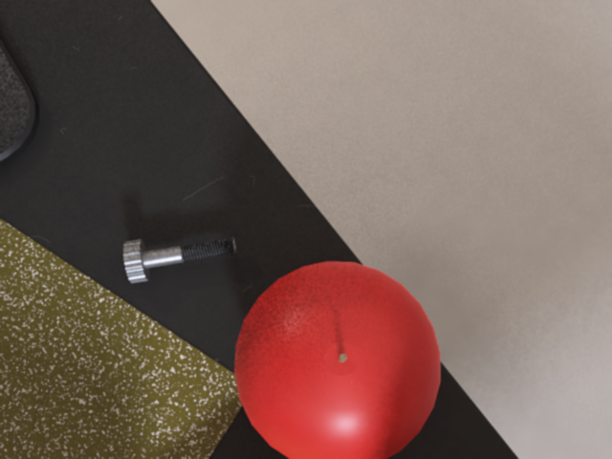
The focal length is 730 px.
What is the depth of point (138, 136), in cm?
35.5
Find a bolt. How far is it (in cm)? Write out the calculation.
Pixel: (168, 255)
Opposite edges: (124, 263), (235, 244)
Apparent size = √((235 - 124)² + (263 - 244)²) = 113 px
Physical size ≈ 4.9 cm
Distance from the camera = focal length · physical size / apparent size = 730 · 4.9 / 113 = 31.7 cm
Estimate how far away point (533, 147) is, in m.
1.250
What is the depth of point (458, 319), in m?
1.184
